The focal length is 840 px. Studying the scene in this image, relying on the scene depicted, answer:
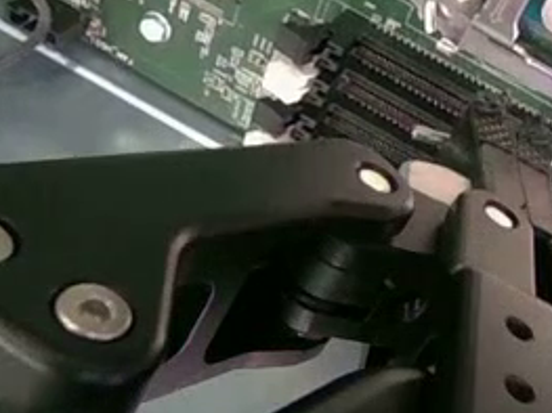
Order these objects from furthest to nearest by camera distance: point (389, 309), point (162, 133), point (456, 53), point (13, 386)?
point (162, 133) > point (456, 53) > point (389, 309) > point (13, 386)

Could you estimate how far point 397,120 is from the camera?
190mm

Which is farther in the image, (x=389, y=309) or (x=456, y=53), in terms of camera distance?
(x=456, y=53)

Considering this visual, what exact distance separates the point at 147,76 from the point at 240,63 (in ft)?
0.095

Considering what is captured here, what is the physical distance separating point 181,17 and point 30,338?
14.8 cm

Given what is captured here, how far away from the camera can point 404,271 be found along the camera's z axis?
0.376ft

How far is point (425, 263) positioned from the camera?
115 millimetres

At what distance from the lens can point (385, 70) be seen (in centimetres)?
18.3

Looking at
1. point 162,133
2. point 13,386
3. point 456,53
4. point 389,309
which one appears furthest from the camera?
point 162,133

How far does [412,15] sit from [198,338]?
0.336 feet

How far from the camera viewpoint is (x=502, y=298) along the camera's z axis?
0.093 m

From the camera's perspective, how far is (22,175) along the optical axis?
0.286 ft

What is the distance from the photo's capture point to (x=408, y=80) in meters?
0.182

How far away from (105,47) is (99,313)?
6.29 inches

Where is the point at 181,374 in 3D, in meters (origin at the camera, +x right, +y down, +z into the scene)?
(-0.010, 0.019, 0.098)

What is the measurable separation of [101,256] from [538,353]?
45mm

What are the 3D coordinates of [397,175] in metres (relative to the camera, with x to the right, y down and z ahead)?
(0.017, -0.004, 0.118)

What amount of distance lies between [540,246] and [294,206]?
0.147 ft

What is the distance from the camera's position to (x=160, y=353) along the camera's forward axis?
7.5 cm

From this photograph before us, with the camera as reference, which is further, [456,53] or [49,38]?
[49,38]

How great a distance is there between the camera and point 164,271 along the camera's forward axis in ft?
0.270

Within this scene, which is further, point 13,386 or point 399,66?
point 399,66

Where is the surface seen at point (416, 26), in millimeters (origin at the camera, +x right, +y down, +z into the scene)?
(30, -39, 177)
